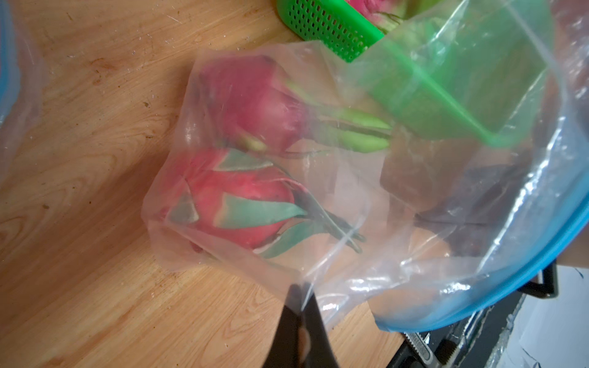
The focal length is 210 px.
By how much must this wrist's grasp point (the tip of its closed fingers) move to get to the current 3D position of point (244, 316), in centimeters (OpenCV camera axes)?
(-5.8, 9.0, 12.8)

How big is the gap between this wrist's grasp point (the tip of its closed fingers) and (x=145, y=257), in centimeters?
19.3

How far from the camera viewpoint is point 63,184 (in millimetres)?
199

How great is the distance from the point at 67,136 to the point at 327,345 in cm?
29.1

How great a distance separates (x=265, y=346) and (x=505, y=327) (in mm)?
363

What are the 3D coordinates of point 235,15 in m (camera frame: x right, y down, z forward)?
(-0.081, -0.198, 0.268)

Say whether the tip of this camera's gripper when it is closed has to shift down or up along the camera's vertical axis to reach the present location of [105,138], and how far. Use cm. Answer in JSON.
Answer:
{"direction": "up", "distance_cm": 8.9}

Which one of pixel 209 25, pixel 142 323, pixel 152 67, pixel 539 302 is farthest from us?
pixel 539 302

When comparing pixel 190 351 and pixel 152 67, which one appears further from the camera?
pixel 152 67

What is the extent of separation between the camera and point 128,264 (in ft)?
0.668

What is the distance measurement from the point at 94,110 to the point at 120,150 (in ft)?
0.152

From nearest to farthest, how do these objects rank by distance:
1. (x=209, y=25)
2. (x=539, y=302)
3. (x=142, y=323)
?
(x=142, y=323), (x=209, y=25), (x=539, y=302)

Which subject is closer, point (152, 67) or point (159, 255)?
point (159, 255)

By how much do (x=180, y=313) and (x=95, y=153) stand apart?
0.175 metres

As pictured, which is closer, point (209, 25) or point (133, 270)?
point (133, 270)

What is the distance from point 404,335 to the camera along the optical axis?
0.267 metres

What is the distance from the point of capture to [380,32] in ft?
0.708

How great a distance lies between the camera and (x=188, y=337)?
0.683 feet

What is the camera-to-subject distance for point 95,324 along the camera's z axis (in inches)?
7.53

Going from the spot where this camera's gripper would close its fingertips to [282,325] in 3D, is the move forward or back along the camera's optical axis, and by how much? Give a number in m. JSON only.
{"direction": "back", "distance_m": 0.025}

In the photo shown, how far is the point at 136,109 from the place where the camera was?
0.224 m

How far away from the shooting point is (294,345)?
0.207ft

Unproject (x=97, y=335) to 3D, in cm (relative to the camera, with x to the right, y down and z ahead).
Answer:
(-18.6, 13.7, 19.1)

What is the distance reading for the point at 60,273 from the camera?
19.0cm

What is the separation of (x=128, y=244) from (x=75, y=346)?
8.8 cm

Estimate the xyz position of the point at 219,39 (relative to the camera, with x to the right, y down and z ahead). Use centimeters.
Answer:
(-9.9, -16.2, 25.8)
